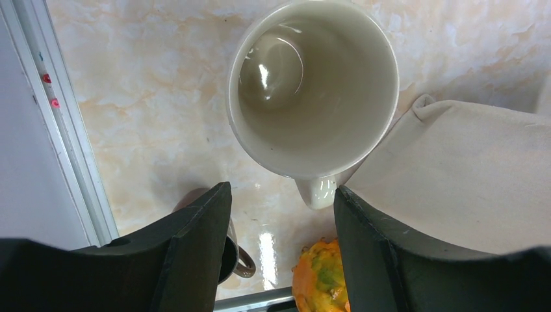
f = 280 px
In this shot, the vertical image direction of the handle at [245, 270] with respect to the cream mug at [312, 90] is down.
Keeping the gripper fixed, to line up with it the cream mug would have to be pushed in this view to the left.
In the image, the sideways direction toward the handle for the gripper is left.
